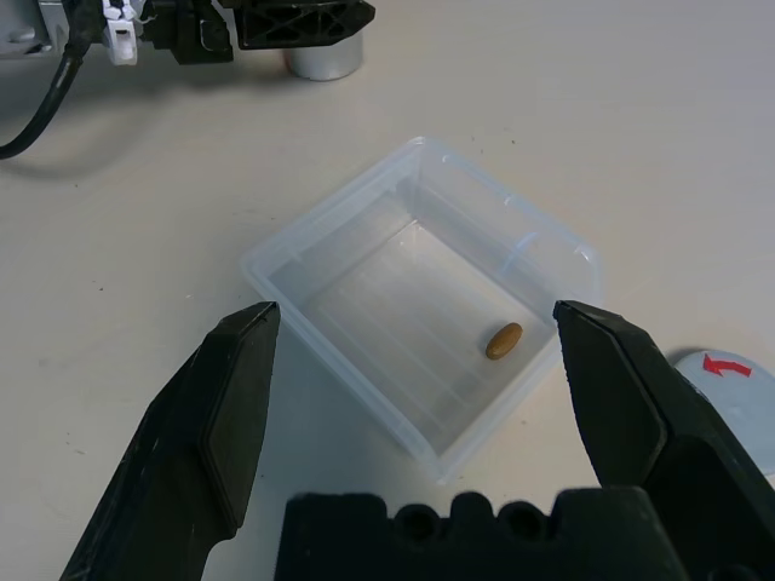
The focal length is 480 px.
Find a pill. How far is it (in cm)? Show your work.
Position in the image: (504, 340)
Opposite edges: (487, 357), (519, 325)
Span in the image = √((519 - 487)² + (357 - 325)²) = 45 px
True span ≈ 2.1 cm
Depth = focal length × true span / span in the image = 480 × 2.1 / 45 = 22.4 cm
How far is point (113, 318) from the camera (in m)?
0.226
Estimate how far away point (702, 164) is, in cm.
27.8
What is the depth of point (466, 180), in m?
0.220
